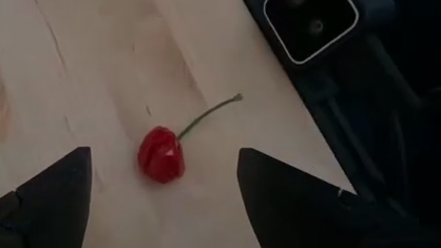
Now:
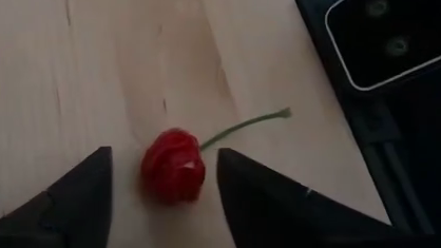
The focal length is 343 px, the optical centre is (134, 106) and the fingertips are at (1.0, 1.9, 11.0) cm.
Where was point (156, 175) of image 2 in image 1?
[149, 164]
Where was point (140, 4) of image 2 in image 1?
[114, 31]
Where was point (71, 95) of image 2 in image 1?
[76, 117]
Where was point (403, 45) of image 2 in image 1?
[321, 25]
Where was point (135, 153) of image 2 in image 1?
[132, 150]
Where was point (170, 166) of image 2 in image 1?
[157, 156]
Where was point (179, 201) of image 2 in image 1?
[170, 178]
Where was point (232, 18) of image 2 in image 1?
[190, 25]
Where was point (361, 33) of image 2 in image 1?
[290, 18]
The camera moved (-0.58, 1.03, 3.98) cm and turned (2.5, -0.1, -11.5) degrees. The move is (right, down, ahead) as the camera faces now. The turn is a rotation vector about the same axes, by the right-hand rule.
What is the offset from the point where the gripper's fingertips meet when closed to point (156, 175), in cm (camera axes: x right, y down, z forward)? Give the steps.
In image 1: (149, 164)
Lens distortion: small
Corrected for the turn = (149, 164) rotated by (-2.5, 0.1, 11.5) degrees = (136, 181)
Parallax in x = 136 - 156 = -20 px
Pixels from centre = 136 - 134 = 2 px
Depth = (focal length × move right - pixels from centre × move ahead) / parallax = (343 × (-0.58) - 2 × 3.98) / (-20) = (-198.94 - 7.96) / (-20) = -206.9 / (-20) = 10.3 cm
Right of the camera = (x - centre x) × depth / focal length = (156 - 134) × 10.3 / 343 = 0.7 cm
Down from the camera = (y - centre y) × depth / focal length = (175 - 106) × 10.3 / 343 = 2.1 cm
From the fingertips = (right, down, depth) - fingertips = (0.7, 2.1, 10.3) - (1.0, 1.9, 11.0) = (-0.3, 0.2, -0.7) cm
Is that point where the fingertips would close? yes
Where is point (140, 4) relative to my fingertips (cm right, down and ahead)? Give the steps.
In image 1: (114, 31)
Lens distortion: small
Corrected for the turn = (114, 31) rotated by (-2.5, 0.1, 11.5) degrees = (128, 44)
Parallax in y = 44 - 4 = 40 px
Pixels from centre = 44 - 106 = -62 px
Depth = (focal length × move down - pixels from centre × move ahead) / parallax = (343 × 1.03 - (-62) × 3.98) / 40 = (353.29 - (-246.76)) / 40 = 600.05 / 40 = 15.0 cm
Right of the camera = (x - centre x) × depth / focal length = (140 - 134) × 15.0 / 343 = 0.3 cm
Down from the camera = (y - centre y) × depth / focal length = (4 - 106) × 15.0 / 343 = -4.5 cm
From the fingertips = (right, down, depth) - fingertips = (0.3, -4.5, 15.0) - (1.0, 1.9, 11.0) = (-0.7, -6.4, 4.0) cm
Is that point where the fingertips would close? no
